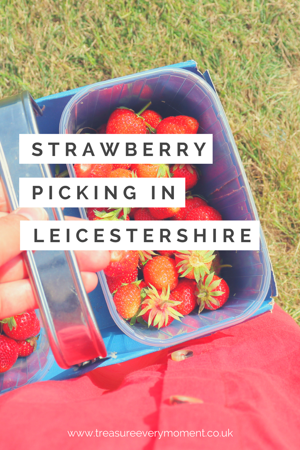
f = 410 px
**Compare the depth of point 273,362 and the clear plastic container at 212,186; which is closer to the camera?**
point 273,362

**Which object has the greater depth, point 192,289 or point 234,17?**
point 234,17

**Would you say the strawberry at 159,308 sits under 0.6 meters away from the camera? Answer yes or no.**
yes

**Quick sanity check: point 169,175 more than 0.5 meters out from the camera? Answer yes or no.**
no

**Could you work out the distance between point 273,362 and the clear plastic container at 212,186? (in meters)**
0.125 meters

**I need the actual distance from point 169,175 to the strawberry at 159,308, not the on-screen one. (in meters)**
0.090 meters

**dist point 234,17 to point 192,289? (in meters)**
0.261 meters

